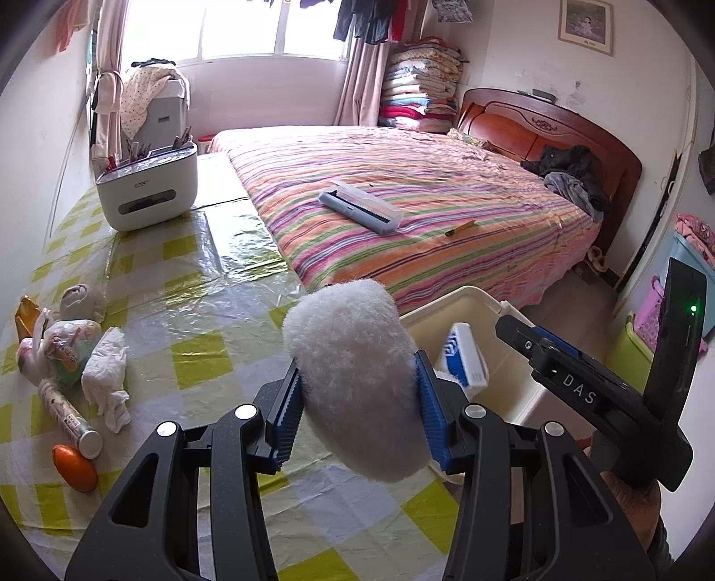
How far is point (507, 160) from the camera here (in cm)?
163.2

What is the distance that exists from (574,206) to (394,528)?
5.155ft

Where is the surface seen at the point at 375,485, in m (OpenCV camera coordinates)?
(0.011, 0.138, 0.164)

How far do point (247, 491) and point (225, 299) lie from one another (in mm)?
272

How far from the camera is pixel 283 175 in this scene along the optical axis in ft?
1.980

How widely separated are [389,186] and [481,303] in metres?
0.372

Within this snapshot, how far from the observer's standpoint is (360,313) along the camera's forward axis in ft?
0.384

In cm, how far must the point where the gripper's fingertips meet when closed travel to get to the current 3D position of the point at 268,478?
11.9

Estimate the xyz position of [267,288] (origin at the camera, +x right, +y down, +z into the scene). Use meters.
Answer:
(-0.106, -0.005, 0.308)

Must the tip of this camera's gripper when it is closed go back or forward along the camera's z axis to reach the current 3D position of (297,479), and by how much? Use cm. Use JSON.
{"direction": "forward", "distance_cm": 2.9}

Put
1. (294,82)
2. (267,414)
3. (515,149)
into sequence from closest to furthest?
(267,414) → (515,149) → (294,82)

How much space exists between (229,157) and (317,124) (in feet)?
6.862

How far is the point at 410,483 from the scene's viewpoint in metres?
0.166

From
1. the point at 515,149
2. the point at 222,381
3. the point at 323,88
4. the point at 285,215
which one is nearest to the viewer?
the point at 222,381

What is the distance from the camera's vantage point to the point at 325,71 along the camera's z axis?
2100 mm

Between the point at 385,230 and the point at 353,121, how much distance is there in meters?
2.655

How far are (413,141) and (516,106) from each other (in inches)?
50.92

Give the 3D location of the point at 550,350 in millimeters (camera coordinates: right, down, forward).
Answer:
(100, 30, 117)

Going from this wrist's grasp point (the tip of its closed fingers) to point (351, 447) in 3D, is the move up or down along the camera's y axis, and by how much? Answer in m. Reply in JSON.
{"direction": "down", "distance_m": 0.027}

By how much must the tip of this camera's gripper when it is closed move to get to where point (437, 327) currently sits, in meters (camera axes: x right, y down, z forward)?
(0.095, 0.007, 0.192)

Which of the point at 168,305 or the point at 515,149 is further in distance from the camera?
the point at 515,149

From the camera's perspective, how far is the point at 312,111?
2343 millimetres

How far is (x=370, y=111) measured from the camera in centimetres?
233.1

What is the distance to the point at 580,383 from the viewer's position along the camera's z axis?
97mm

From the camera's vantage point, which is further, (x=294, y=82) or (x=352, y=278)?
(x=294, y=82)

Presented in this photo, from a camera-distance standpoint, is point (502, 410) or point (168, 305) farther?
point (502, 410)

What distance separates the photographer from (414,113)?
210.4 cm
